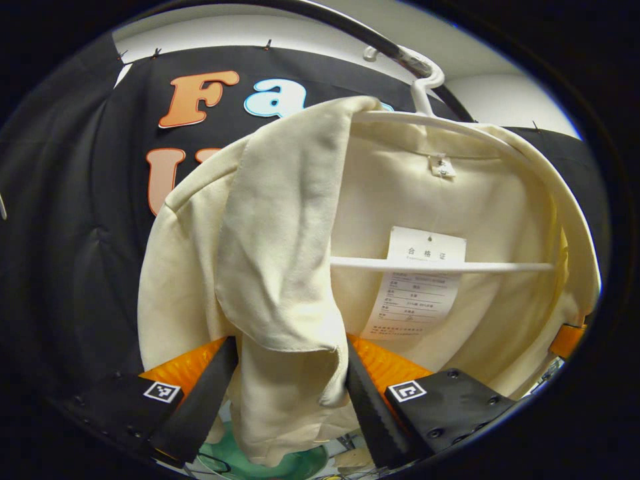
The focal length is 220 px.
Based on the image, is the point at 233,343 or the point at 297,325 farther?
the point at 233,343

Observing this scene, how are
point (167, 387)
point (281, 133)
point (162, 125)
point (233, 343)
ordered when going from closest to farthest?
point (167, 387) → point (281, 133) → point (233, 343) → point (162, 125)

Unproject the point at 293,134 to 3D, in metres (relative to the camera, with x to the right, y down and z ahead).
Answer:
(-0.012, -0.060, 0.095)

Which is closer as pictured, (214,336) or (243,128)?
(214,336)

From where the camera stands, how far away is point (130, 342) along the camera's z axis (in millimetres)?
523

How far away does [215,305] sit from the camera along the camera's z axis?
0.118m

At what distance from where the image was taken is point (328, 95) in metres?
0.623

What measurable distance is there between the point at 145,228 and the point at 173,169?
271mm

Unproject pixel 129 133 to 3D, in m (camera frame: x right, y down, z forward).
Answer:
(-0.699, -0.484, 0.457)

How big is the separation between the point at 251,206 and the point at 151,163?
74.0 cm

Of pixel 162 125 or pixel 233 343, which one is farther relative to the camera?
pixel 162 125

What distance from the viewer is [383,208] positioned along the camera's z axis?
14.1cm

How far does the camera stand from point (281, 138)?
0.095 m

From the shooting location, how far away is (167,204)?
11.9 cm

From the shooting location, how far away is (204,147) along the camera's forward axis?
1.817 feet

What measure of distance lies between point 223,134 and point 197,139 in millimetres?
91

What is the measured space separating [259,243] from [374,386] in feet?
0.312

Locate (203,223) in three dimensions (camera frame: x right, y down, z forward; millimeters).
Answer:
(-70, -12, 114)

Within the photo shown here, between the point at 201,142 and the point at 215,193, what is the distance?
0.630m

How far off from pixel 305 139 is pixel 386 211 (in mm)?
78

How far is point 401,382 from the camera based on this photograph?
0.247 feet

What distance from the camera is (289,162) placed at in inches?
3.73

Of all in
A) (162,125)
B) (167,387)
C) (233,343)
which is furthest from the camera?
(162,125)
